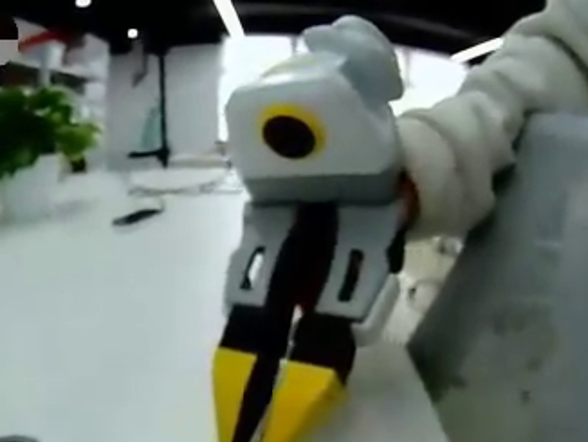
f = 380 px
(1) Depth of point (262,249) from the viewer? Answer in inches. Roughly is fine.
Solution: 7 in
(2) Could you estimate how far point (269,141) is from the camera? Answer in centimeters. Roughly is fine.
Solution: 16 cm
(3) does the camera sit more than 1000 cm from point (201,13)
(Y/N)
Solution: N
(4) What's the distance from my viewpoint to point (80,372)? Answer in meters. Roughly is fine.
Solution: 0.19 m
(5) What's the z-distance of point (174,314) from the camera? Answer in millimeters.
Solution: 274 mm
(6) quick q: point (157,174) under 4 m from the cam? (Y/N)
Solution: Y
